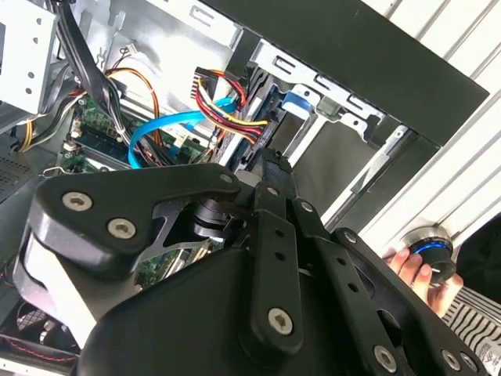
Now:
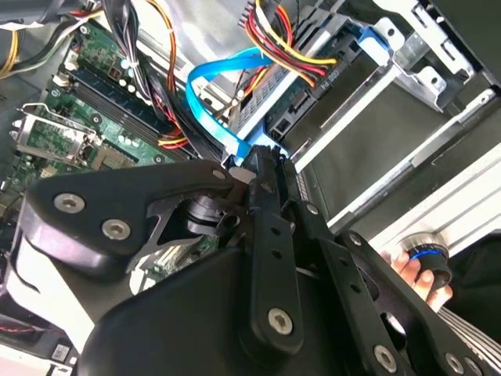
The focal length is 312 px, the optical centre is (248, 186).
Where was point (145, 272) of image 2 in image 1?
hidden
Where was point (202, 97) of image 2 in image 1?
[190, 138]
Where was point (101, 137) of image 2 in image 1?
hidden
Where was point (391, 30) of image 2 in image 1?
[307, 92]
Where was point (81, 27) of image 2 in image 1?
[79, 100]
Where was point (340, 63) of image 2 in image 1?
[269, 124]
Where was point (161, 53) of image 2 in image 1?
[149, 108]
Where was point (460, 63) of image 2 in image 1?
[369, 110]
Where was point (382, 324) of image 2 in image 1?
on the gripper
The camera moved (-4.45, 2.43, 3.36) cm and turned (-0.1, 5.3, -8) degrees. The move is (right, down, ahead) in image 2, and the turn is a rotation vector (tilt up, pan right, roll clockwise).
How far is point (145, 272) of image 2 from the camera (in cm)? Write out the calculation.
Same point in image 1: hidden, so can't triangulate
Depth by eye: about 43.9 cm
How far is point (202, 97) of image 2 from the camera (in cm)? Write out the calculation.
Same point in image 1: (190, 138)
Lens distortion: small
Corrected for the turn = (190, 138) rotated by (0.1, -5.3, 8) degrees = (167, 127)
Disparity in x = 167 - 202 = -35 px
Pixels from centre = 167 - 248 = -81 px
Depth = (focal length * move right - pixels from centre * move ahead) / disparity = (312 * (-4.45) - (-81) * 3.36) / (-35) = (-1388.4 - (-272.16)) / (-35) = -1116.24 / (-35) = 31.9 cm
